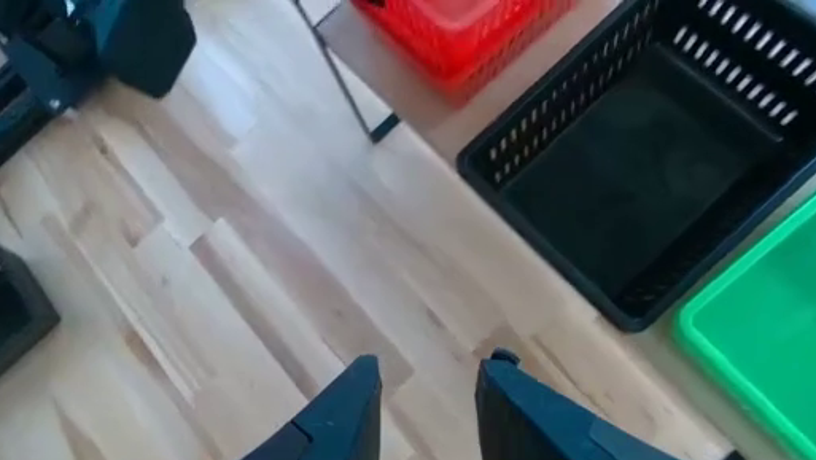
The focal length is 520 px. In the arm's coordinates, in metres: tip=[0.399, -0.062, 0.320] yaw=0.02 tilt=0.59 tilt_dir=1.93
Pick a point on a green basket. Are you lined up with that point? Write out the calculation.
Green basket: at (780, 323)
Where the gripper would land: (481, 387)
Error right in the picture ~ 0.155 m
Error up in the picture ~ 0.030 m
Picture right, in the arm's axes = (cos(yaw), sin(yaw)) = (cos(0.02), sin(0.02)) = (1.000, 0.020)
Picture up, in the arm's axes = (-sin(yaw), cos(yaw)) = (-0.020, 1.000)
Move = error right * picture right + error up * picture up = 0.155 * (1.000, 0.020) + 0.030 * (-0.020, 1.000) = (0.154, 0.033) m
Goal = tip + move = (0.399, -0.062) + (0.154, 0.033) = (0.553, -0.029) m
Length of the move = sqrt(0.154**2 + 0.033**2) = 0.157 m
Lined up (within 0.02 m)? 0.157 >= 0.02, so no
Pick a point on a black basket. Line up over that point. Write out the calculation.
Black basket: at (713, 94)
Where the gripper would land: (481, 387)
Error right in the picture ~ 0.136 m
Error up in the picture ~ 0.156 m
Picture right, in the arm's axes = (cos(yaw), sin(yaw)) = (cos(0.02), sin(0.02)) = (1.000, 0.020)
Picture up, in the arm's axes = (-sin(yaw), cos(yaw)) = (-0.020, 1.000)
Move = error right * picture right + error up * picture up = 0.136 * (1.000, 0.020) + 0.156 * (-0.020, 1.000) = (0.133, 0.159) m
Goal = tip + move = (0.399, -0.062) + (0.133, 0.159) = (0.532, 0.097) m
Length of the move = sqrt(0.133**2 + 0.159**2) = 0.207 m
Lined up to begin with (within 0.02 m)? 0.207 >= 0.02, so no
